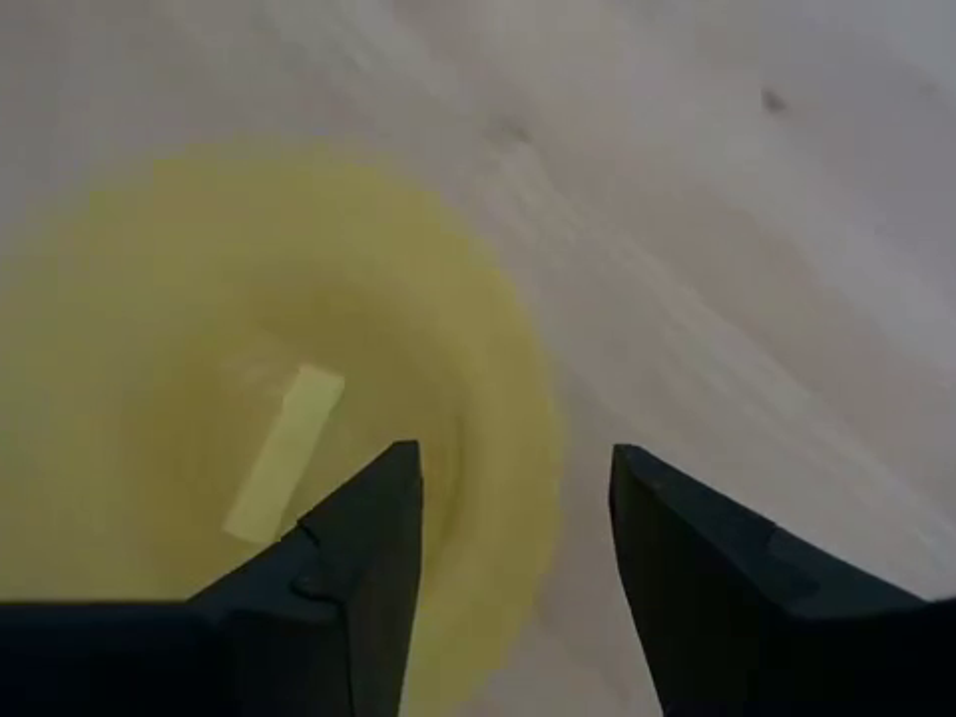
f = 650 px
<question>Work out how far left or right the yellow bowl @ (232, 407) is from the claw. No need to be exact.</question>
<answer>Left 6cm</answer>
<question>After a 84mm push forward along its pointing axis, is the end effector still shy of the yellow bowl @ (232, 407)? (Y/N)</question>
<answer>N</answer>
